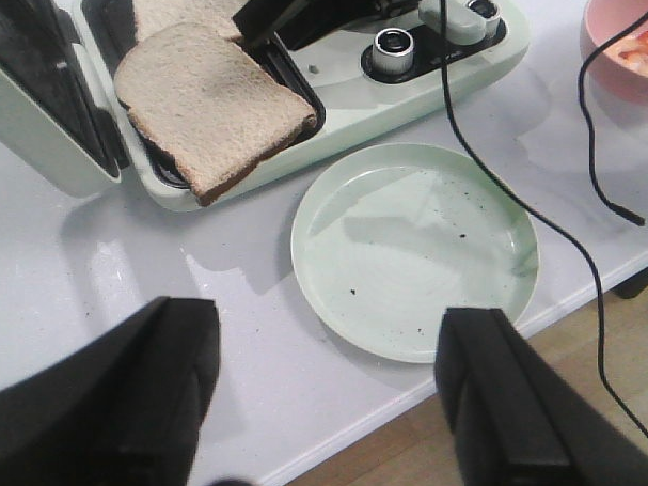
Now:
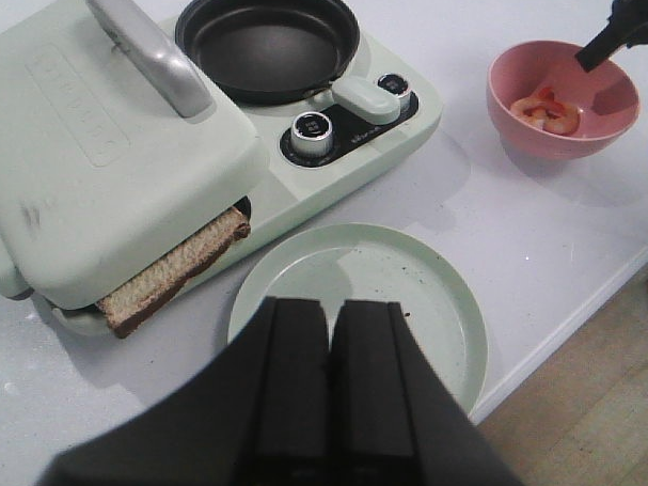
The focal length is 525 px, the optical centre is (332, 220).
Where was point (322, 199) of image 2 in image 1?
[395, 116]
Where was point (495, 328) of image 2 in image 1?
[550, 261]
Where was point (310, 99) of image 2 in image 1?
[396, 18]
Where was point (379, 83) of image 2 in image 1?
[468, 6]
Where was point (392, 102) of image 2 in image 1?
[478, 23]
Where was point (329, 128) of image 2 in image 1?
[410, 46]
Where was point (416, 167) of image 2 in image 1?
[495, 99]
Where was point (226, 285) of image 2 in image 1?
[296, 186]
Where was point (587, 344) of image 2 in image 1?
out of view
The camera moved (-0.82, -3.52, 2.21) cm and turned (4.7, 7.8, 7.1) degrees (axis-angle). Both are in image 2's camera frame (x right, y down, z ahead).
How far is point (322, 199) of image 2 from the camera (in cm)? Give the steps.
Same point in image 1: (395, 116)
Lens distortion: small
Without the rotation = (395, 116) rotated by (-4.7, -7.8, -7.1) degrees = (313, 158)
Parallax in y = 158 - 199 = -41 px
Pixels from centre = 158 - 220 = -62 px
Depth = (focal length * move down - pixels from centre * move ahead) / parallax = (525 * (-3.52) - (-62) * 2.21) / (-41) = (-1848 - (-137.02)) / (-41) = -1710.98 / (-41) = 41.7 cm
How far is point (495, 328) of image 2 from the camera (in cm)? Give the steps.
Same point in image 1: (550, 261)
Lens distortion: small
Without the rotation = (550, 261) rotated by (-4.7, -7.8, -7.1) degrees = (477, 280)
Parallax in y = 280 - 328 = -48 px
Pixels from centre = 280 - 220 = 60 px
Depth = (focal length * move down - pixels from centre * move ahead) / parallax = (525 * (-3.52) - 60 * 2.21) / (-48) = (-1848 - 132.6) / (-48) = -1980.6 / (-48) = 41.3 cm
